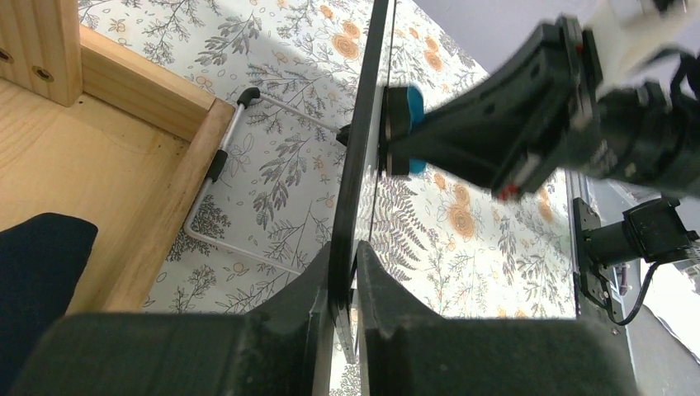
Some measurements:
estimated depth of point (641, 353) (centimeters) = 55.0
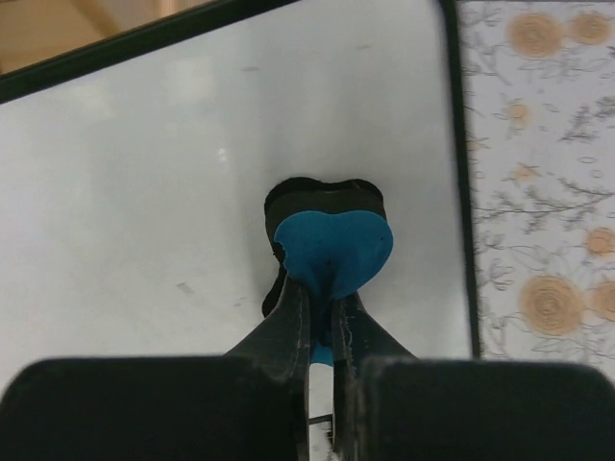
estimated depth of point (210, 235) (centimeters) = 13.7
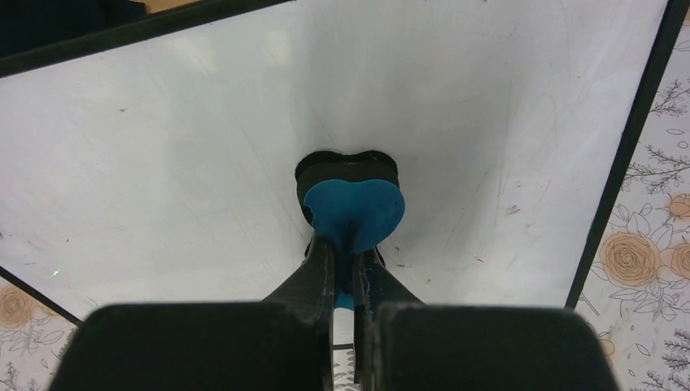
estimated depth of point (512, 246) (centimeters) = 15.9
